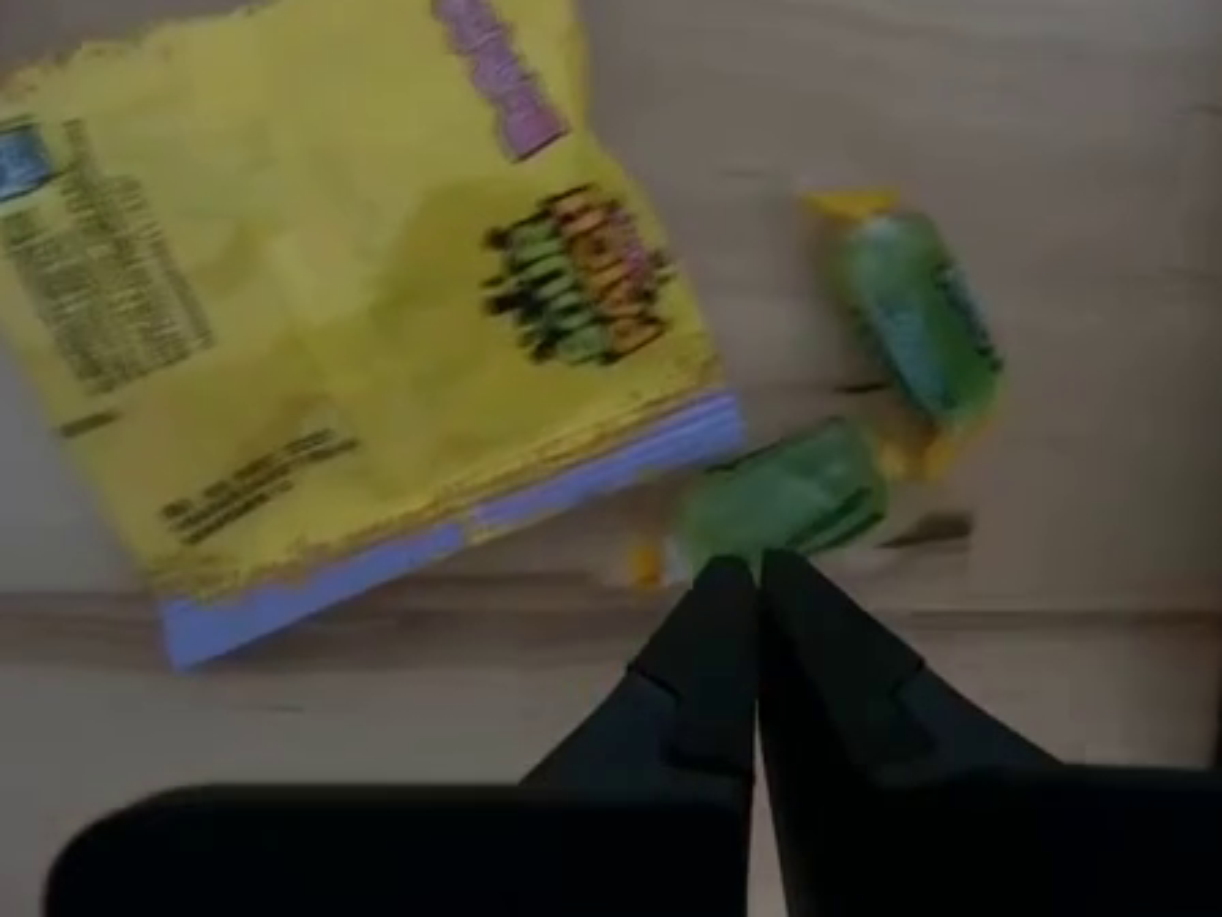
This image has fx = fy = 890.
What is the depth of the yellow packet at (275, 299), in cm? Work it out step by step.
Real size ≈ 7.3 cm
Endpoints: (43, 392), (615, 164)
Size in the image = √((615 - 43)² + (392 - 164)²) = 616 px
Depth = focal length · real size / size in the image = 890 · 7.3 / 616 = 10.5 cm
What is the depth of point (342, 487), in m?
0.112
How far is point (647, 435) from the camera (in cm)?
11.7
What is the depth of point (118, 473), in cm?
10.7
